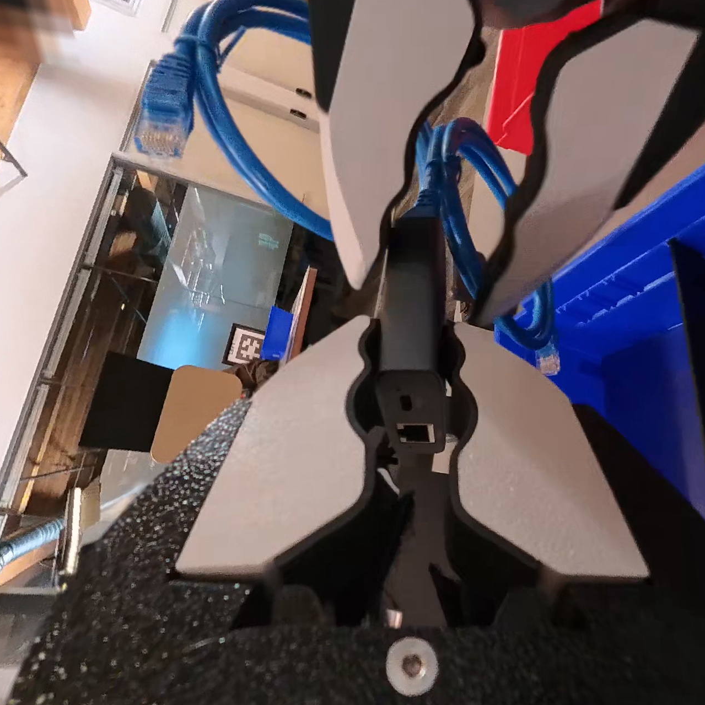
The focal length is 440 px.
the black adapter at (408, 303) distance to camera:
120mm
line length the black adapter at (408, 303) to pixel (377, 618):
571mm
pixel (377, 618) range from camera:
566mm
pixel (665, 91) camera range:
93mm
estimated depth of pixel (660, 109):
95mm
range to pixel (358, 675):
48mm
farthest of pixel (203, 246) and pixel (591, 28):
pixel (203, 246)
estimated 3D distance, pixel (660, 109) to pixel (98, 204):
4412mm
